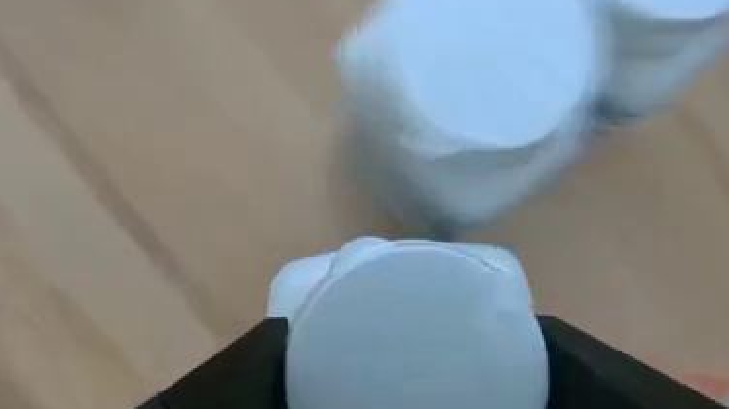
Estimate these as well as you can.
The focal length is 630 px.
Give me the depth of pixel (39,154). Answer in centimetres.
33.5 cm
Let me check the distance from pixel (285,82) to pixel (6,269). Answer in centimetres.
22.1 cm
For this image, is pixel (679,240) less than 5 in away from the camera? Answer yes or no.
No
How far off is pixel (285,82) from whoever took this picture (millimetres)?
191 mm
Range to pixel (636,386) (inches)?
3.1 in
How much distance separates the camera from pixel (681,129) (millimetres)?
191 mm
